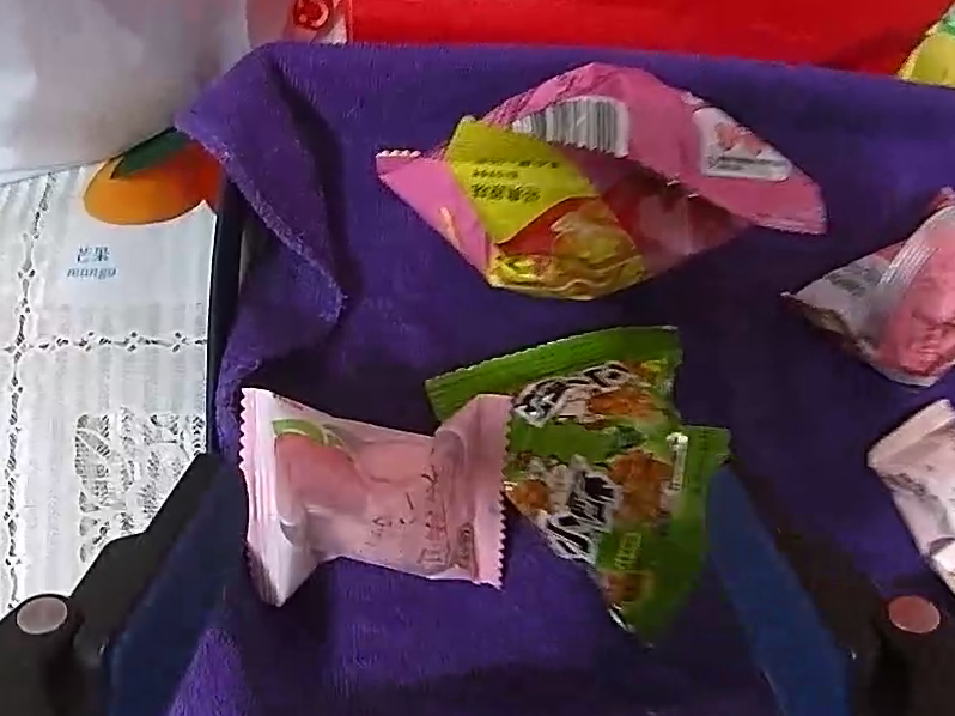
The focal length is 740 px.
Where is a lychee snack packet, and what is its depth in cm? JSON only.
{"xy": [598, 179], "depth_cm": 18.1}
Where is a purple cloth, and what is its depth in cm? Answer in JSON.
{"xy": [379, 686], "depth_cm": 16.9}
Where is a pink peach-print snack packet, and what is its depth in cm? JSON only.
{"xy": [931, 302], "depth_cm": 19.8}
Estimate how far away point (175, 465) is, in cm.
19.4
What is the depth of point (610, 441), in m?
0.16
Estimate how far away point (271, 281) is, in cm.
20.2
